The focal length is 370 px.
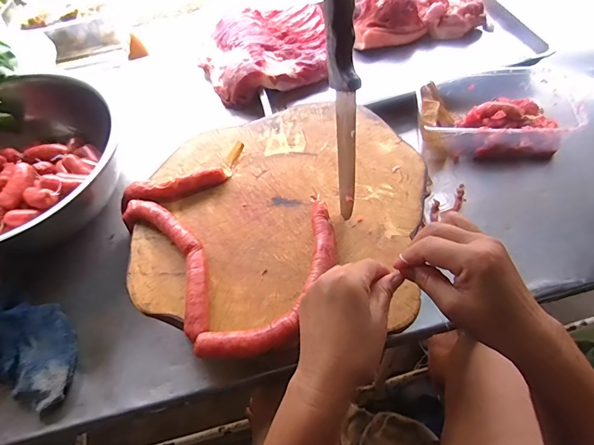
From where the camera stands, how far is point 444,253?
0.29m

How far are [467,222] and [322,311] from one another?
5.86 inches

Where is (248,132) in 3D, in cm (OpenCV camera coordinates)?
(-7.6, -14.5, 60.5)

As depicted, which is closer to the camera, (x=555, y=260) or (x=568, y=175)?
(x=555, y=260)

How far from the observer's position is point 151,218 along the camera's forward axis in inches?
19.72

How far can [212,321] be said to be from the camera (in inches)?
17.36

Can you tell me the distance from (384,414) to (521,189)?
0.73m

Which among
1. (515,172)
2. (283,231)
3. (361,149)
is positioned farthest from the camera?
(515,172)

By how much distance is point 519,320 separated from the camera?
28.1cm

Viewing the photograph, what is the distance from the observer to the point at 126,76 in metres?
0.89

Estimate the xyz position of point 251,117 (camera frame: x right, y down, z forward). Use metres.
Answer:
(-0.095, -0.223, 0.797)

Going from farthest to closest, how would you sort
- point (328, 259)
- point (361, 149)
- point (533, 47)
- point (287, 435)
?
1. point (533, 47)
2. point (361, 149)
3. point (328, 259)
4. point (287, 435)

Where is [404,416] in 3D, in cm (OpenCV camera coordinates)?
(29.5, 52.9, 100.5)

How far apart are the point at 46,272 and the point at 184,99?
445mm

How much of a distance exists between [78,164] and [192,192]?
0.772ft

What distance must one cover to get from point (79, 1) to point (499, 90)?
100.4 cm

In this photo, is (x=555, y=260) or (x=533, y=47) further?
(x=533, y=47)

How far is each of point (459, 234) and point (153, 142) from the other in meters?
0.67

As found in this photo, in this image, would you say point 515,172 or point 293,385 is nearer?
point 293,385

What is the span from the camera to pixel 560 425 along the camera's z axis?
0.970 ft

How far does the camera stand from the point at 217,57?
30.78 inches

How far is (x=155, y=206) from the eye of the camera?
1.688ft

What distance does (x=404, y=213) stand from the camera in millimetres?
495
